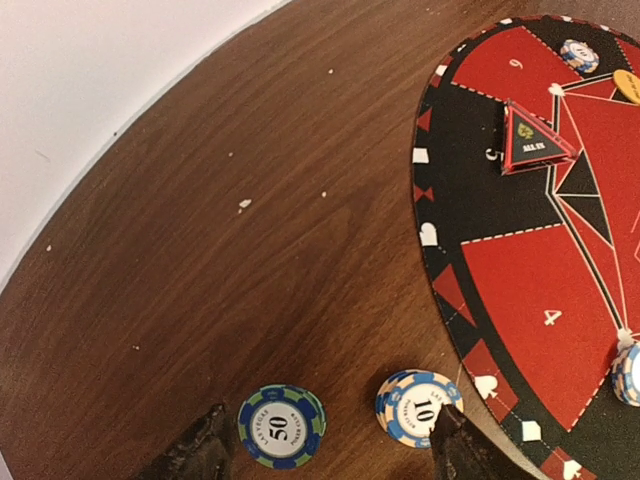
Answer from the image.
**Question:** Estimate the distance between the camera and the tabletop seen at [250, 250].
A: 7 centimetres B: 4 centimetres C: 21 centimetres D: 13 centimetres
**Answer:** C

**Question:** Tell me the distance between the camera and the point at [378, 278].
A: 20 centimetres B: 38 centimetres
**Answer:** A

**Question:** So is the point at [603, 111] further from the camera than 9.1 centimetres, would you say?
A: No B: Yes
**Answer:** B

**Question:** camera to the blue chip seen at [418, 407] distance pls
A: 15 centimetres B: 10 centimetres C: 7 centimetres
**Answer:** A

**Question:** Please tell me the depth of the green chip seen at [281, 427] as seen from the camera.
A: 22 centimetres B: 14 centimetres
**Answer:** B

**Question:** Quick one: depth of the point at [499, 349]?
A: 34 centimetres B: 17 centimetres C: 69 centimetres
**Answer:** B

